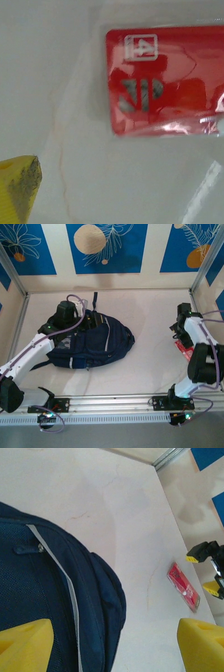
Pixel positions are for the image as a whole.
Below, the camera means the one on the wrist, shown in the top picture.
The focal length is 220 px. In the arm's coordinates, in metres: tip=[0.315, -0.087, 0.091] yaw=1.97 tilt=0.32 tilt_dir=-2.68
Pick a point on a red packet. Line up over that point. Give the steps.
Red packet: at (214, 79)
Spot straight below the gripper: (144, 122)
Gap right in the image: about 0.049 m
Gap up in the image: about 0.033 m
Image right, in the arm's axes = (cos(yaw), sin(yaw)) = (cos(1.97), sin(1.97)) = (-0.389, 0.921)
Image up, in the arm's axes = (-sin(yaw), cos(yaw)) = (-0.921, -0.389)
Move = gap right * image right + gap up * image up = 0.049 * (-0.389, 0.921) + 0.033 * (-0.921, -0.389) = (-0.049, 0.032) m
New position = tip + move = (0.315, -0.087) + (-0.049, 0.032) = (0.266, -0.055) m
Distance to move = sqrt((-0.049)^2 + 0.032^2) = 0.059 m
Already lined up (within 0.02 m)? 0.059 >= 0.02, so no
